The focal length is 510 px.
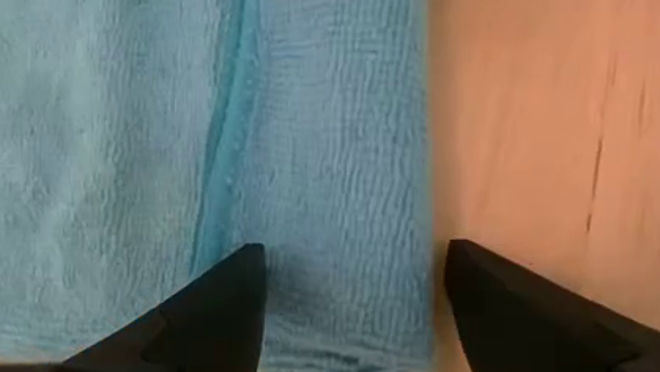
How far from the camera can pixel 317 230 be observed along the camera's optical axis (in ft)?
0.389

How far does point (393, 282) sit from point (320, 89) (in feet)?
0.156

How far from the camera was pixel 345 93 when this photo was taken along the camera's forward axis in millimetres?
118

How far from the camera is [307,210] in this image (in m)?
0.120

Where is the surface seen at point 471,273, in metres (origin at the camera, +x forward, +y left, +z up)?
(0.093, -0.025, -0.016)

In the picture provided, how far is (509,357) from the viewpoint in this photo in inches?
3.20

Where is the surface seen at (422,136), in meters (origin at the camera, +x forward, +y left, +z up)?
(0.116, -0.021, 0.011)

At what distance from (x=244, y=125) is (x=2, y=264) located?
3.29 inches

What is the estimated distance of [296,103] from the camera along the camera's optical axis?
0.122 metres

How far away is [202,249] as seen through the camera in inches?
4.94

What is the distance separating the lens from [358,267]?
0.116 meters

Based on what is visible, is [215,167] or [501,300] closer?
[501,300]

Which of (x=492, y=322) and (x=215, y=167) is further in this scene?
(x=215, y=167)

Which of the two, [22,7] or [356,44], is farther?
[22,7]

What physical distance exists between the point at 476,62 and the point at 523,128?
19 millimetres

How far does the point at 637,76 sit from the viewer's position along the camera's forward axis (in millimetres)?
113

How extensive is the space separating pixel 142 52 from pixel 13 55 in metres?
0.047
